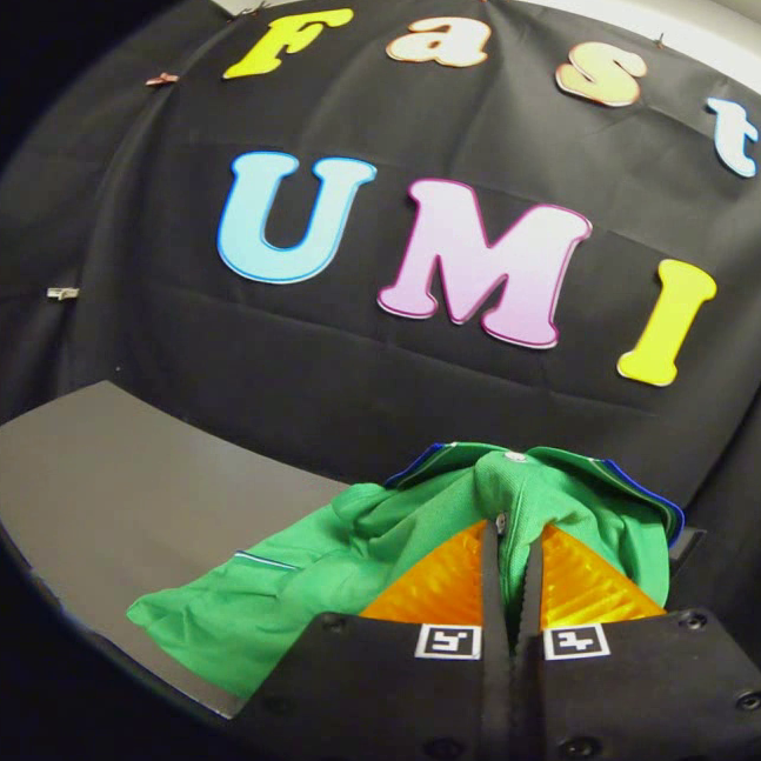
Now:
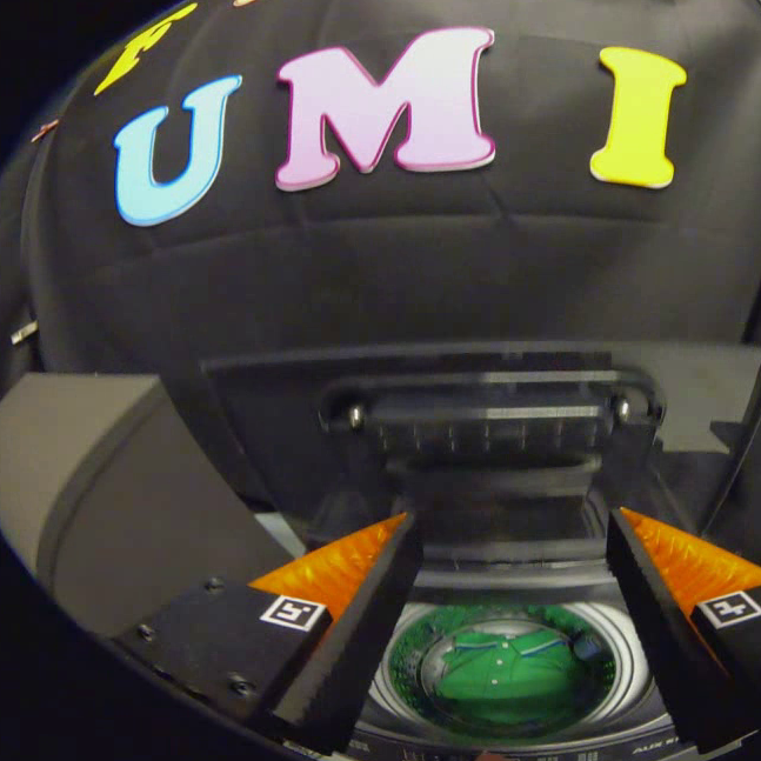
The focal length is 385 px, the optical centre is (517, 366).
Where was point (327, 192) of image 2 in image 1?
[418, 327]
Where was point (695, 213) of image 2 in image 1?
[681, 407]
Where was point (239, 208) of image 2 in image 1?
[335, 305]
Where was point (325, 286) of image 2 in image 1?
[387, 400]
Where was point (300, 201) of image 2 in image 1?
[393, 325]
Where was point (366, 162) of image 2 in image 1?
[458, 316]
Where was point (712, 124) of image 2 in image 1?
[721, 331]
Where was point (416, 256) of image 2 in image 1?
[469, 401]
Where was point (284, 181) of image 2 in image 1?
[385, 302]
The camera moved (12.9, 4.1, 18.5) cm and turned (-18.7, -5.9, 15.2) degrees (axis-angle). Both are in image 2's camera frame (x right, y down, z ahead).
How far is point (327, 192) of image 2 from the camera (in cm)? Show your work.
Same point in image 1: (418, 327)
Lens distortion: too large to triangulate
Depth: about 48.0 cm
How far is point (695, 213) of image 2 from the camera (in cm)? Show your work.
Same point in image 1: (681, 407)
Lens distortion: too large to triangulate
Depth: about 57.3 cm
